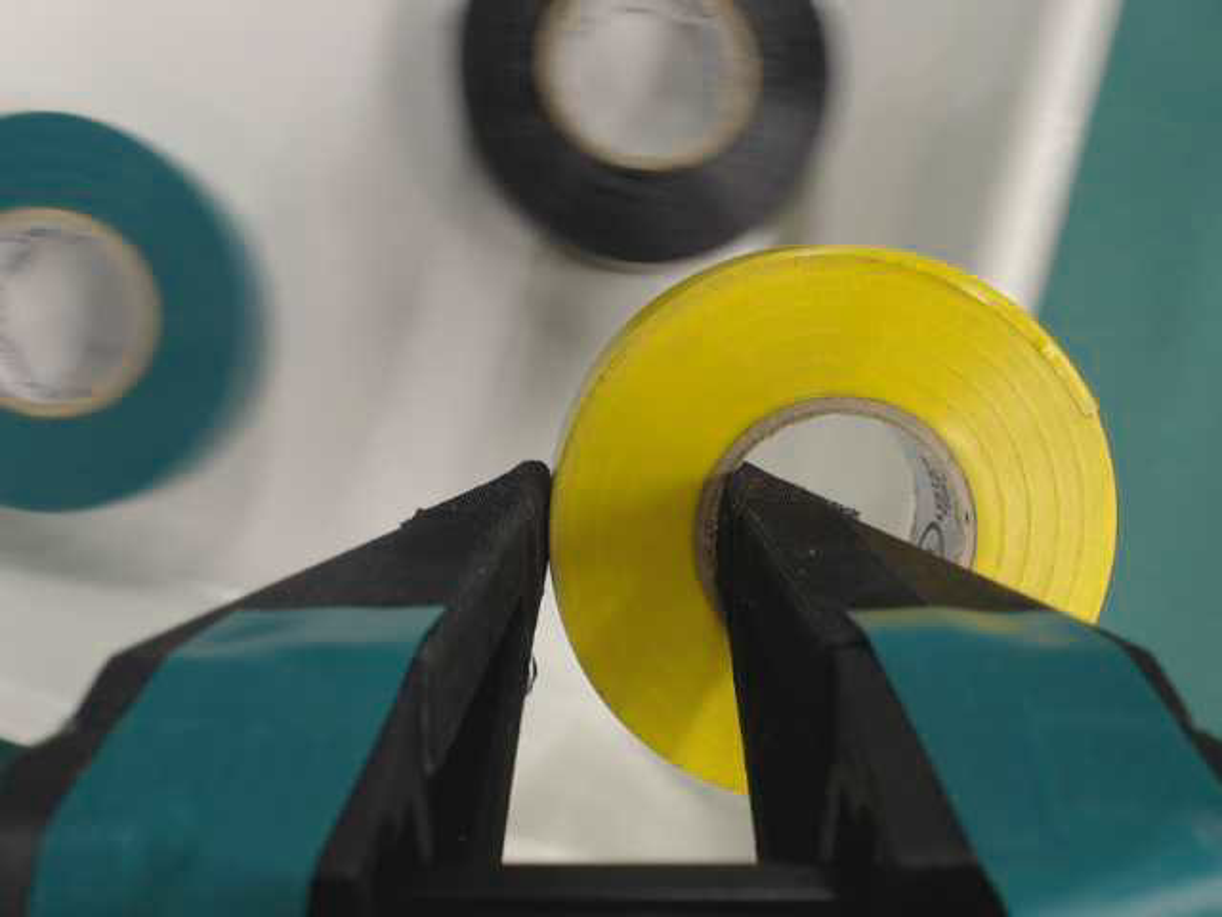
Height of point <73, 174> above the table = 0.7in
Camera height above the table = 9.3in
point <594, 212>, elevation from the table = 0.7in
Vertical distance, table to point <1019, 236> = 1.7in
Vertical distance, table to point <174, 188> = 0.6in
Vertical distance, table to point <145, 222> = 0.6in
